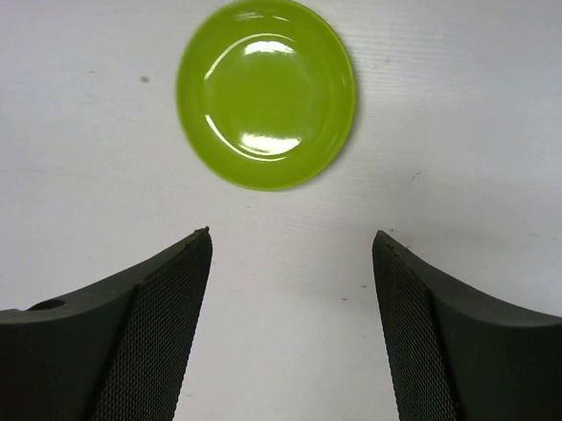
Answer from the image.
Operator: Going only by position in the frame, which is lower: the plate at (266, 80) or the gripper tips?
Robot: the gripper tips
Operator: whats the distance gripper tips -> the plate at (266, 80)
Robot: ~196 mm
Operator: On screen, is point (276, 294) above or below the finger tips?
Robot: below
